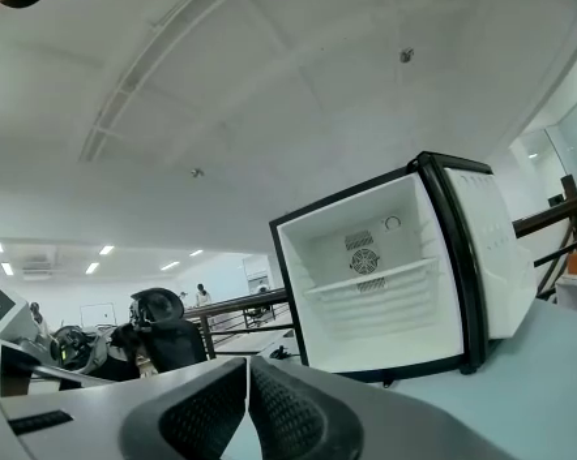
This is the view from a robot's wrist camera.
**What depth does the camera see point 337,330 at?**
61.2 centimeters.

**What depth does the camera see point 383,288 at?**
58.3 centimeters.

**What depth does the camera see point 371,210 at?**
56.2 centimeters.

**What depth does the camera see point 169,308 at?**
64.1 centimeters.

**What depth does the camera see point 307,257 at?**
63.4 centimeters.

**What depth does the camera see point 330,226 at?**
61.7 centimeters.

